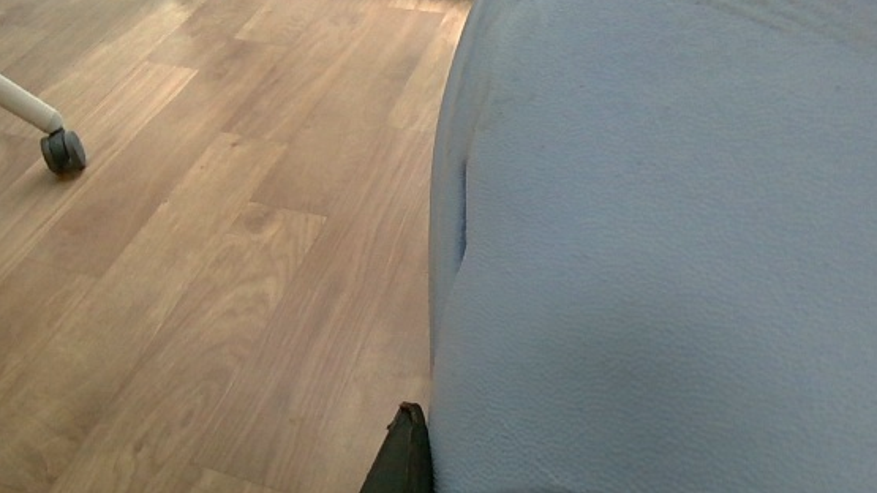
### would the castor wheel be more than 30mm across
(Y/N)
Y

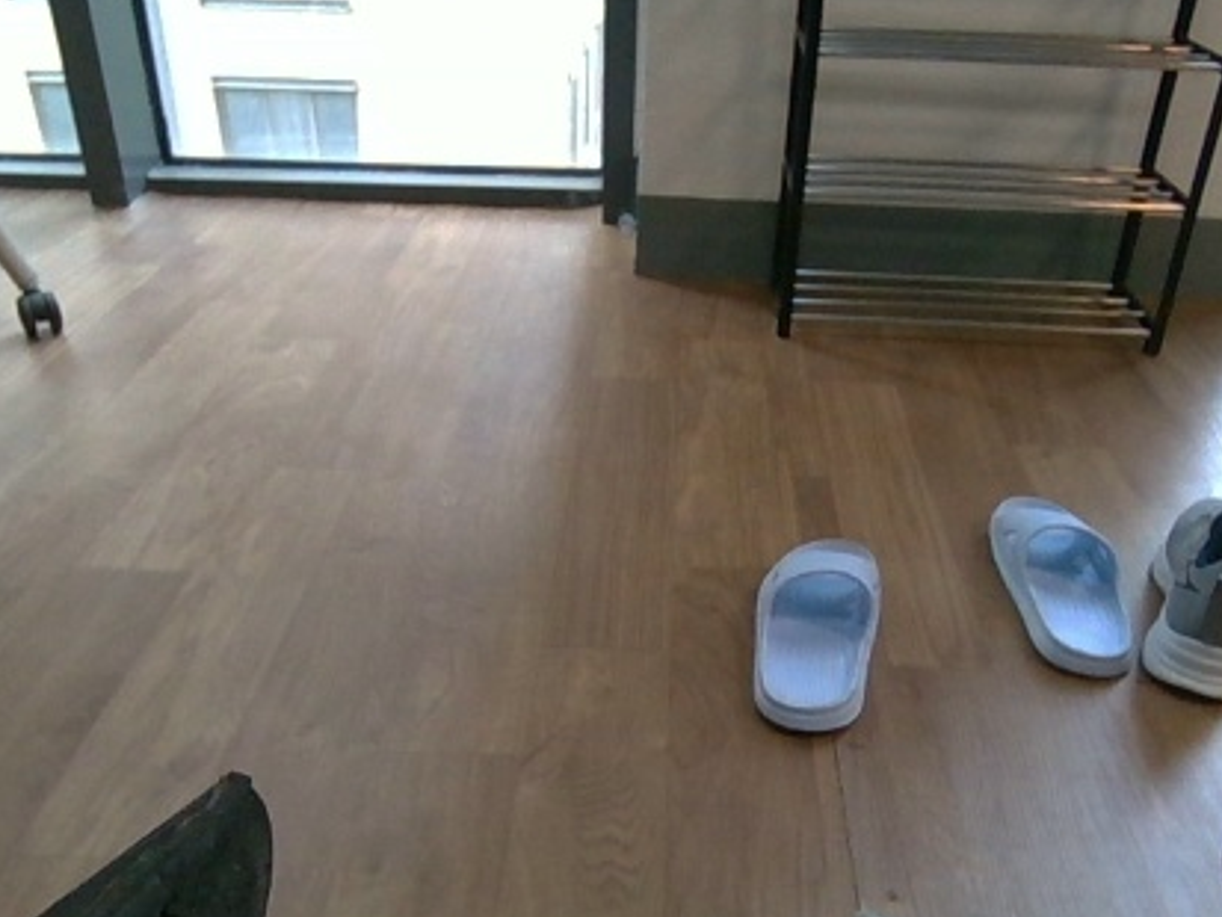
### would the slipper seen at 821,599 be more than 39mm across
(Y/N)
Y

